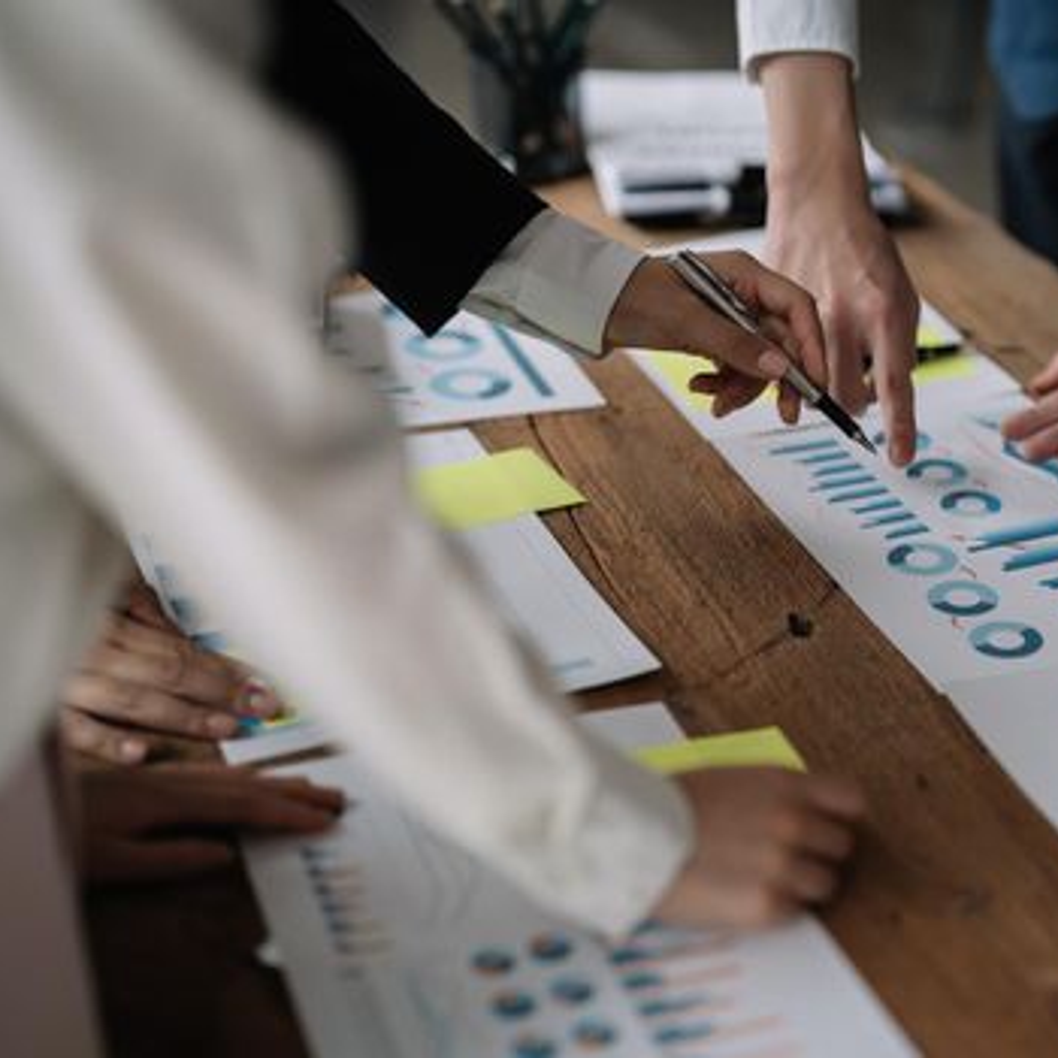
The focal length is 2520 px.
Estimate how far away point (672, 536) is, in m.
1.11
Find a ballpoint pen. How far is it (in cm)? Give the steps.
Pixel: (748, 324)
Edges: (675, 255), (875, 454)
Span in pixels = sqrt((875 - 675)^2 + (454 - 255)^2) = 282 px
Actual span ≈ 13.0 cm
Depth = focal length * actual span / span in pixels = 2520 * 13.0 / 282 = 116.2 cm
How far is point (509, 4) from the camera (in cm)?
150.9
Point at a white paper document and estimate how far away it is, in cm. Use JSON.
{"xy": [999, 548], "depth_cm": 111.8}
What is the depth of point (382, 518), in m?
0.77
